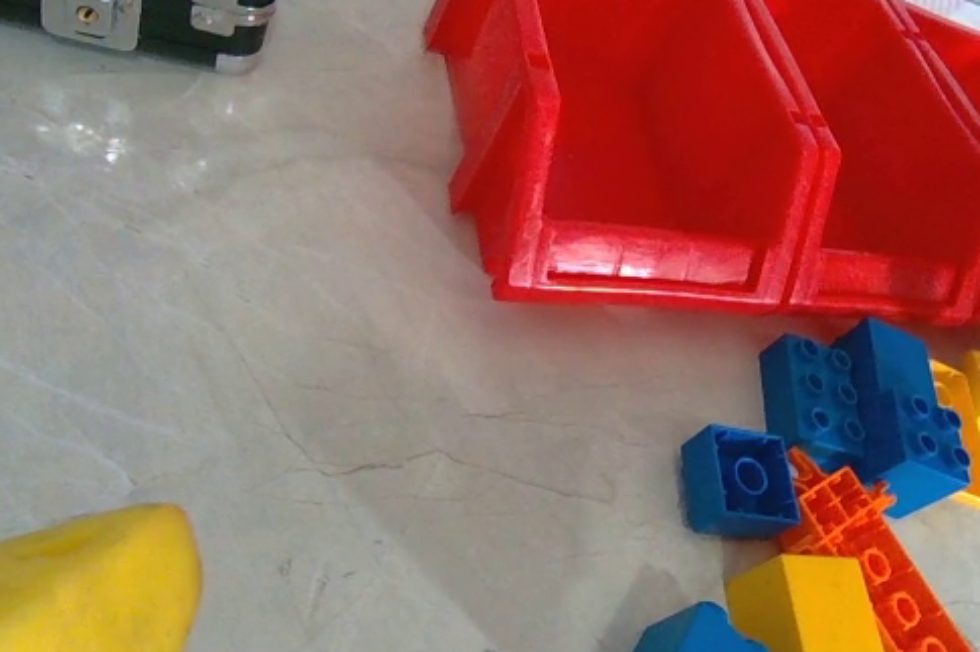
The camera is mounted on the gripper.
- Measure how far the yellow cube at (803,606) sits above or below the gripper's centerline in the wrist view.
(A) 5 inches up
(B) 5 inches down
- B
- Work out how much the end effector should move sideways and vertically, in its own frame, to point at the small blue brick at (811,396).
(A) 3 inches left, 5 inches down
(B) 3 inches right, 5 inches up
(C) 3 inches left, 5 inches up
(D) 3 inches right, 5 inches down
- D
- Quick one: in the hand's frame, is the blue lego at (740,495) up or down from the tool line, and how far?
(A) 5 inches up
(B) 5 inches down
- B
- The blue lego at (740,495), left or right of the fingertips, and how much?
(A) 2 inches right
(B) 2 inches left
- A
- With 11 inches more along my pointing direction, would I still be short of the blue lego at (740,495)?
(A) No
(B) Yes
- A
